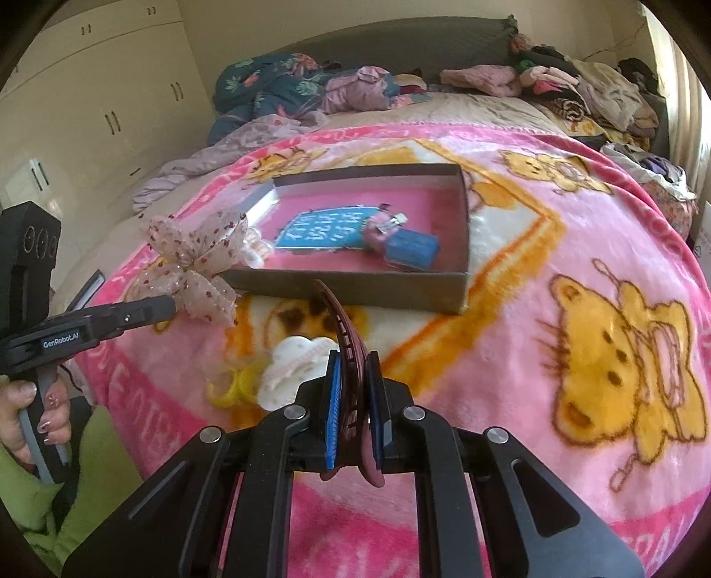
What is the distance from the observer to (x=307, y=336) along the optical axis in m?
0.220

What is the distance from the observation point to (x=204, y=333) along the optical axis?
0.247 meters

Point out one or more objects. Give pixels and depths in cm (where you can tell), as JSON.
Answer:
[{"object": "blue card", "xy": [327, 231], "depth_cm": 31.5}, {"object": "yellow ring", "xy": [236, 385]}, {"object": "curved maroon clip", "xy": [342, 329], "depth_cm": 12.1}, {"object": "blue block", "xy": [411, 251], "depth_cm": 22.4}]

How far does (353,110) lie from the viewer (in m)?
1.123

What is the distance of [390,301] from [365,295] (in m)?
0.020

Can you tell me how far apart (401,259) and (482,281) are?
7.4cm

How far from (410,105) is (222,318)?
1254 mm

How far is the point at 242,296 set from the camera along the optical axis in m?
0.266

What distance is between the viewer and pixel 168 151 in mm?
1870

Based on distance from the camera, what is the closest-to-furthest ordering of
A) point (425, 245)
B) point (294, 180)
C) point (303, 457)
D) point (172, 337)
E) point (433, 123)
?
point (303, 457) < point (425, 245) < point (172, 337) < point (294, 180) < point (433, 123)

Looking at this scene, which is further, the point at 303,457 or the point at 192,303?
the point at 192,303

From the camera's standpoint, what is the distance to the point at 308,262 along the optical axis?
28.3 centimetres

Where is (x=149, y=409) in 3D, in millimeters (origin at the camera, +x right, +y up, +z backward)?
(-208, -120, -203)

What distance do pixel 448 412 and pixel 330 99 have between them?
1.405 metres

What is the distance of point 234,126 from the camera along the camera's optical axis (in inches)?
43.26

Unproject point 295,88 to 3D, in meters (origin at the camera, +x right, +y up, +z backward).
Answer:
(-0.281, 0.995, -1.041)

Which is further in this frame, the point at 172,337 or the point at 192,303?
the point at 172,337

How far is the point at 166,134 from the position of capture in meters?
1.785
